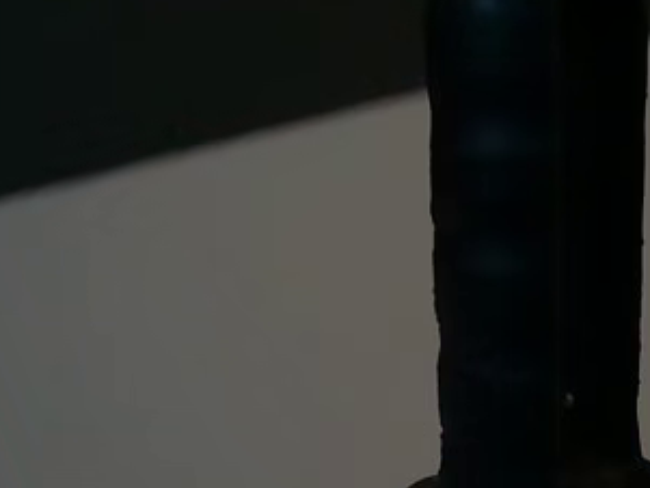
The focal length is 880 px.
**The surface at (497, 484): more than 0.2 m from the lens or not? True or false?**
False.

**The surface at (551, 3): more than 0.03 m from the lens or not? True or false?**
True.

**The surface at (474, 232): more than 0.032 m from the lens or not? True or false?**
True.

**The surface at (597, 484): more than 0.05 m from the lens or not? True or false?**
True.

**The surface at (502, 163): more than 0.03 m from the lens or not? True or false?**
True.

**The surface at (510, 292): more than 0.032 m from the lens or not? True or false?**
True.

